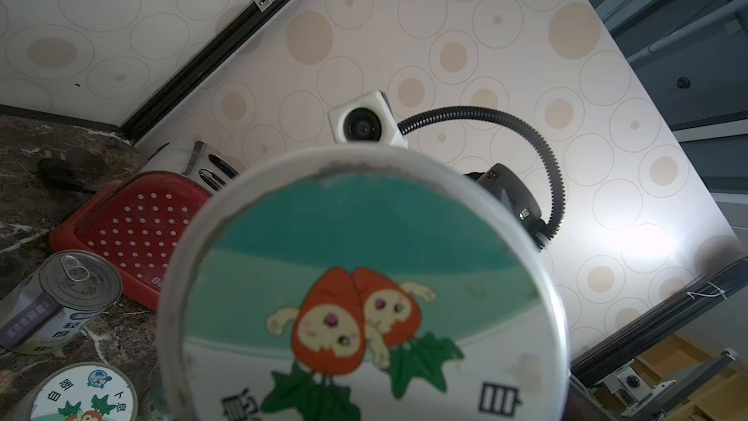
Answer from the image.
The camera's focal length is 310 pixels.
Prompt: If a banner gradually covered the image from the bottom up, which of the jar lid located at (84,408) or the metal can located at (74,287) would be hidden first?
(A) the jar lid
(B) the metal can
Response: (A) the jar lid

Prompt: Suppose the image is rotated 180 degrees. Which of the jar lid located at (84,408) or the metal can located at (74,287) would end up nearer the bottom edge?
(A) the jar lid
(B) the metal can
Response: (B) the metal can

